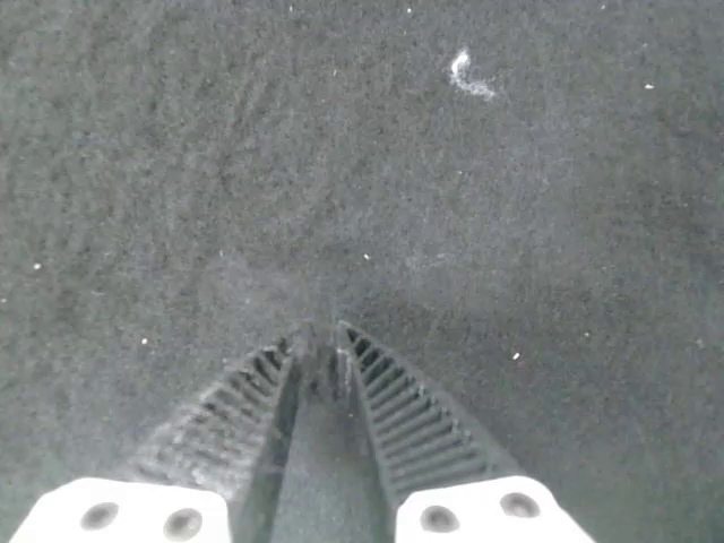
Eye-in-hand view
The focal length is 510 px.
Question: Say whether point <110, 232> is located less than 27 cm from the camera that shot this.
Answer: Yes

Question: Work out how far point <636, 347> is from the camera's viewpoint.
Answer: About 13.5 cm

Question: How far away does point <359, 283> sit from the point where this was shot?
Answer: About 13.7 cm

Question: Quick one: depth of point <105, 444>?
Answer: About 13.4 cm

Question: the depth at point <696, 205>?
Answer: About 13.7 cm

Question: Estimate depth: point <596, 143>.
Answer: About 13.9 cm

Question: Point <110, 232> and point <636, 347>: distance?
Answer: About 14.2 cm

